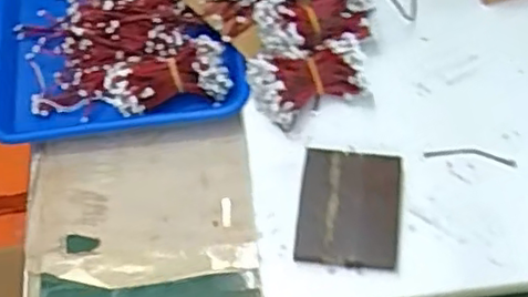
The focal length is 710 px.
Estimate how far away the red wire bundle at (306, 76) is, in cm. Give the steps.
Opposite edges: (252, 96), (362, 70)
Actual span ≈ 10.1 cm
Span in the image = sqrt((362 - 252)^2 + (96 - 70)^2) = 113 px
Depth = focal length * actual span / span in the image = 710 * 10.1 / 113 = 63.5 cm
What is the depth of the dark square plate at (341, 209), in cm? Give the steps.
Opposite edges: (348, 152), (349, 268)
Actual span ≈ 9.7 cm
Span in the image = sqrt((349 - 348)^2 + (268 - 152)^2) = 116 px
Depth = focal length * actual span / span in the image = 710 * 9.7 / 116 = 59.4 cm
